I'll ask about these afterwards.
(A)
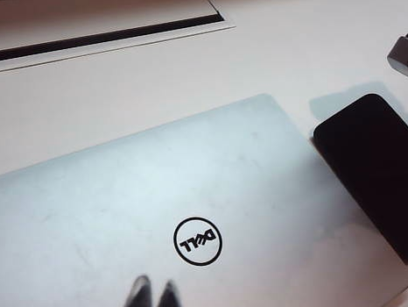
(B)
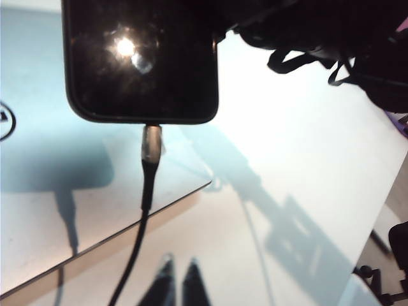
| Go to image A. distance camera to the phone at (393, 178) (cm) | 39 |
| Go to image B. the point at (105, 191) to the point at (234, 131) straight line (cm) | 22 |
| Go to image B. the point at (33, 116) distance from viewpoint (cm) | 22 |
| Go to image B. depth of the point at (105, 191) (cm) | 23 |
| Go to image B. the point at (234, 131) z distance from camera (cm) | 40 |
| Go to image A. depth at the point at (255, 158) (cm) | 38 |
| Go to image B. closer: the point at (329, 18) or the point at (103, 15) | point at (103, 15) |
